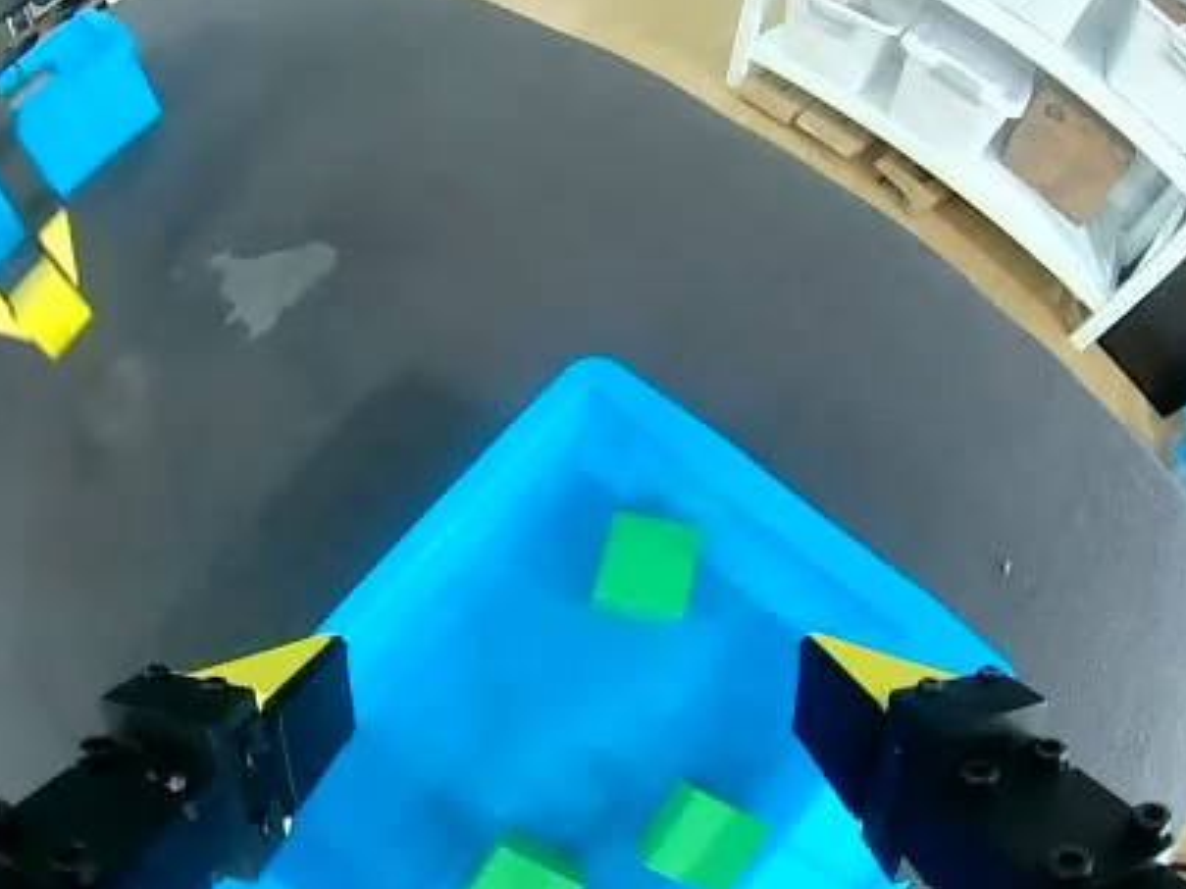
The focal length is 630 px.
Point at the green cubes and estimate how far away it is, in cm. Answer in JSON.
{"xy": [643, 569], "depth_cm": 19.7}
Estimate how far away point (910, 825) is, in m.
0.064
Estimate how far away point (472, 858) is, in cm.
17.9
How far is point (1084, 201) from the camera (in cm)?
104.5
